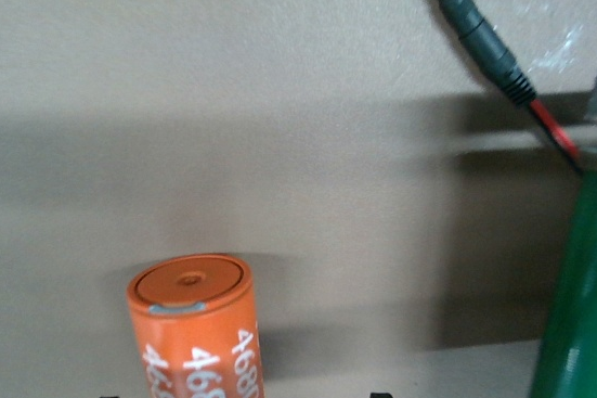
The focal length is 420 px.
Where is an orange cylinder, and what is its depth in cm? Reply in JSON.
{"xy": [192, 310], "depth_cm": 13.8}
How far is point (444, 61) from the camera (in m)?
0.15
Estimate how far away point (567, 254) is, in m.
0.13
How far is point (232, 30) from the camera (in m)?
0.14
